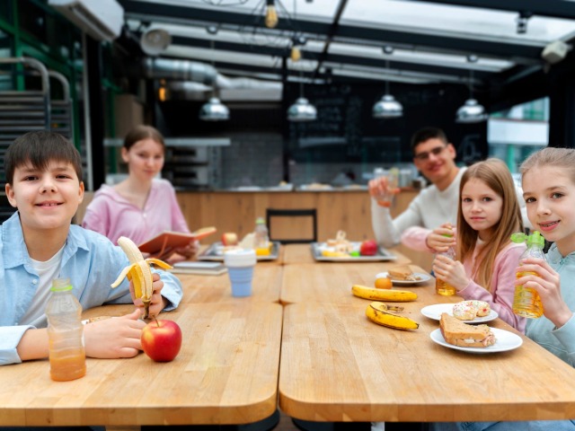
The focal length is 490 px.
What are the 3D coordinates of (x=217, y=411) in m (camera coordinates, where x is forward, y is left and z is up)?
(0.89, 0.12, -0.35)

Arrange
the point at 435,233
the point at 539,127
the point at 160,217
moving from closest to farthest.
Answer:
the point at 435,233 → the point at 160,217 → the point at 539,127

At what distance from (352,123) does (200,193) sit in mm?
4641

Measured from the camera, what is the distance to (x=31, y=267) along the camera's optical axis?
52.7 inches

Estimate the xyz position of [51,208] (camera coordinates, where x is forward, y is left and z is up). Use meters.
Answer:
(1.29, 0.61, 0.02)

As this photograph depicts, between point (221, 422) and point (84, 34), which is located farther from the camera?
point (84, 34)

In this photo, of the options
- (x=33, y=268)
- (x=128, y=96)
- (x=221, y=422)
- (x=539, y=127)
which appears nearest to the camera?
(x=221, y=422)

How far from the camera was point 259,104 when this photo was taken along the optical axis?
9.76 meters

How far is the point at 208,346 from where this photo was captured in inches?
47.7

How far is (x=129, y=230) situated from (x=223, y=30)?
4.83 metres

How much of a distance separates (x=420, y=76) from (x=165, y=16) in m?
5.17

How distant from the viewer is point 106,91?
23.8 feet

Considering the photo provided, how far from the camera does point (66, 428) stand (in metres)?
1.23

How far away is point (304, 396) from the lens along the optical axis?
92cm

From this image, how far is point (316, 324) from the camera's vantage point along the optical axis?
4.52ft

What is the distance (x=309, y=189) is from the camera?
5.83 metres

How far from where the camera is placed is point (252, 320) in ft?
4.71

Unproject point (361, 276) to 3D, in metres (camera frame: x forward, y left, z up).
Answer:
(2.05, -0.31, -0.25)

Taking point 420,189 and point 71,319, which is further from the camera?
point 420,189

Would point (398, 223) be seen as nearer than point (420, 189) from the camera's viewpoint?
Yes

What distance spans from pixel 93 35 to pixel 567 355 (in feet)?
18.5

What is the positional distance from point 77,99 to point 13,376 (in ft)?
18.1

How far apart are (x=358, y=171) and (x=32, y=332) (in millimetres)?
8774
